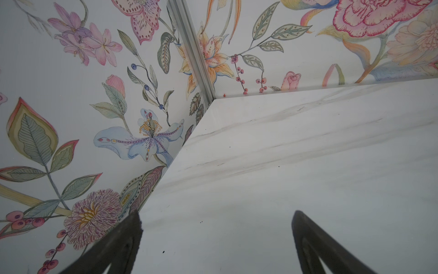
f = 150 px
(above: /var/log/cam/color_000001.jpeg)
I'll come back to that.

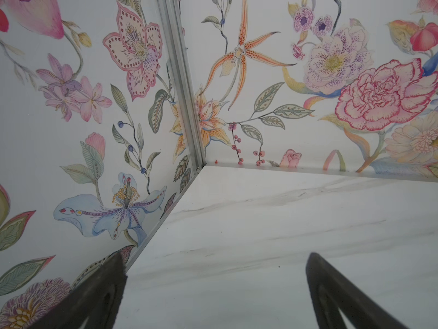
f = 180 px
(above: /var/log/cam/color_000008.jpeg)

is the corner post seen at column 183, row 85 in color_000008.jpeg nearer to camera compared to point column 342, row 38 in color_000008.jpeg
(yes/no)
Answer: No.
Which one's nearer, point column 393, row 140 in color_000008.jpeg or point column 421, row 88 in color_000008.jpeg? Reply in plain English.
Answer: It's point column 421, row 88 in color_000008.jpeg.
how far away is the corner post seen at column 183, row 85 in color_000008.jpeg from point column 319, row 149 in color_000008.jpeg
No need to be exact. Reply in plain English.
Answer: Approximately 38 centimeters.
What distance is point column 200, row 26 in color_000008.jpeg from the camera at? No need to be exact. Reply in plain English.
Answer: 42 centimeters, roughly.
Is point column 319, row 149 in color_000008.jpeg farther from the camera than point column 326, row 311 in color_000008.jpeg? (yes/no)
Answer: Yes.
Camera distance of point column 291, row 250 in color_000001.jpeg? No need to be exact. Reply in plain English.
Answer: The camera is 18 centimeters from point column 291, row 250 in color_000001.jpeg.
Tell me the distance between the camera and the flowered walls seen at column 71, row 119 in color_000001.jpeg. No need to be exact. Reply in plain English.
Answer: Roughly 24 centimeters.
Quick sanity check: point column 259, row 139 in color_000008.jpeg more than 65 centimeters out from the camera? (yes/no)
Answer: No.
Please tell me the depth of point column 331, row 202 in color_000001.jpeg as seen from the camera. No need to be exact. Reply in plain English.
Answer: The camera is 20 centimeters from point column 331, row 202 in color_000001.jpeg.
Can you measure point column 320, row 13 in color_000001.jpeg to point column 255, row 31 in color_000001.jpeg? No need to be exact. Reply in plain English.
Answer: Roughly 15 centimeters in a straight line.
